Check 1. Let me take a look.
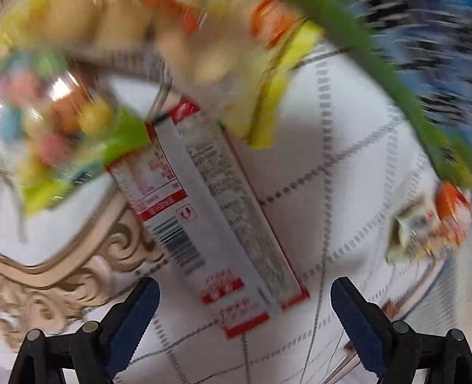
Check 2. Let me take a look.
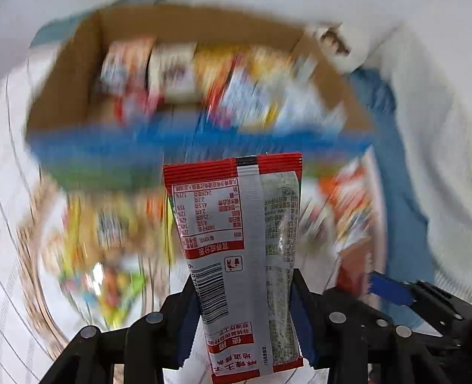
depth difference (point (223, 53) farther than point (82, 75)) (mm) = 105
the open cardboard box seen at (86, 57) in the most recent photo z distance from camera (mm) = 205
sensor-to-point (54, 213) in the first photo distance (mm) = 85
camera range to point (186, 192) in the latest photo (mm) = 82
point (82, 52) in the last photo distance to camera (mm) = 192
